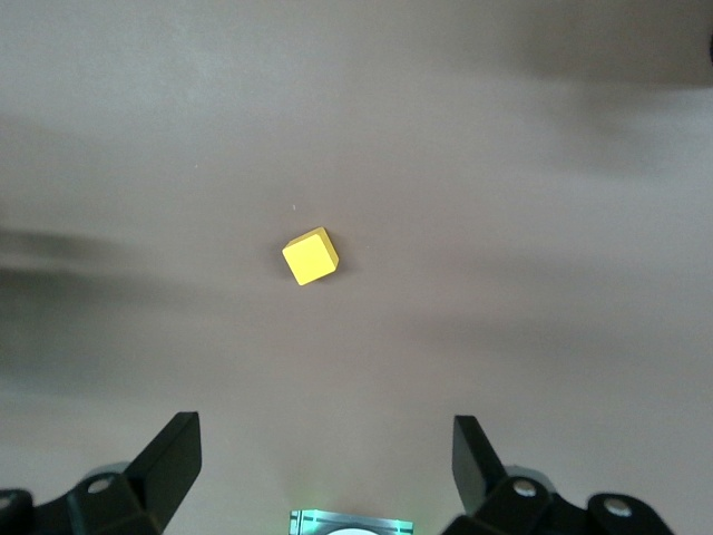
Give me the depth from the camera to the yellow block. 51.0 centimetres
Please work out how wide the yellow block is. 5.6 centimetres
